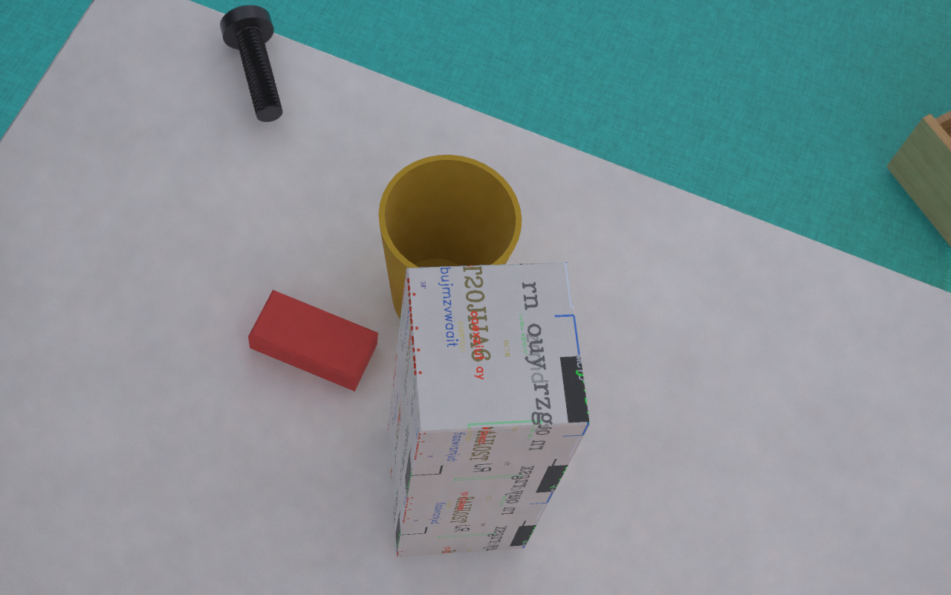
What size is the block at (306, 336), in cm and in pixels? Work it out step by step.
True size ≈ 6.3 cm
Opposite edges: (259, 317), (368, 362)
Size in pixels = √((368 − 259)² + (362 − 317)²) = 118 px
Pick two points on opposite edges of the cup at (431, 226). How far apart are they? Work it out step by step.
True size ≈ 7.3 cm
Opposite edges: (384, 251), (509, 186)
Size in pixels = √((509 − 384)² + (251 − 186)²) = 141 px
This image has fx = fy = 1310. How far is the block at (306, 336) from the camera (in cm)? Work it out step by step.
Distance = focal length × true size / size in pixels = 1310 × 6.3 / 118 = 69.9 cm
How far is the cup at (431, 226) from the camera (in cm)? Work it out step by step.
Distance = focal length × true size / size in pixels = 1310 × 7.3 / 141 = 67.8 cm
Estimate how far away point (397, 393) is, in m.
0.603
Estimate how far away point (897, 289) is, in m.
0.760
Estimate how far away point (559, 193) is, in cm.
76.5
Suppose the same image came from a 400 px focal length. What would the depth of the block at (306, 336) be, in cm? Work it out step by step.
Distance = focal length × true size / size in pixels = 400 × 6.3 / 118 = 21.4 cm
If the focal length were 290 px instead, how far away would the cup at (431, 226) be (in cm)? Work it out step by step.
Distance = focal length × true size / size in pixels = 290 × 7.3 / 141 = 15.0 cm
